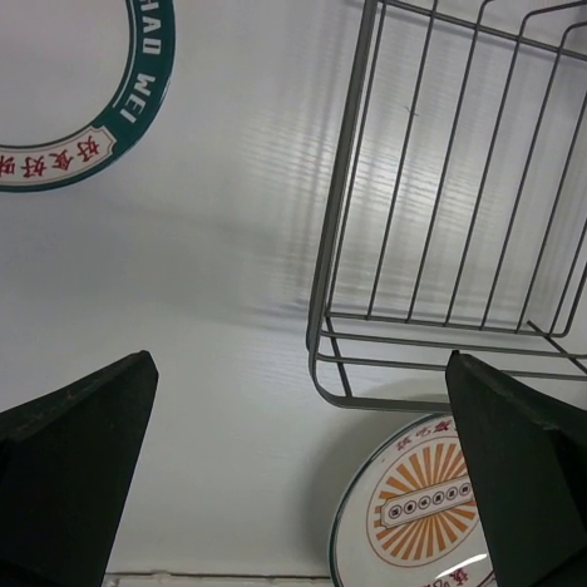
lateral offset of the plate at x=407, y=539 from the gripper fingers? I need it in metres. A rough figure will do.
I'd say 0.08 m to the right.
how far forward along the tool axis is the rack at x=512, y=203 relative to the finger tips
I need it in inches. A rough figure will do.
Approx. 8 in.
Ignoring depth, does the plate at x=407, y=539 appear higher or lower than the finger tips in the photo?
The plate at x=407, y=539 is lower in the photo.
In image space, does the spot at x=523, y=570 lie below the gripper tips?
Yes.
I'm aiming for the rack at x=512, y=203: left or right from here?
Should be right.
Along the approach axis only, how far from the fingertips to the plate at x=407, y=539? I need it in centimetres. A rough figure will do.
Around 4 cm forward.
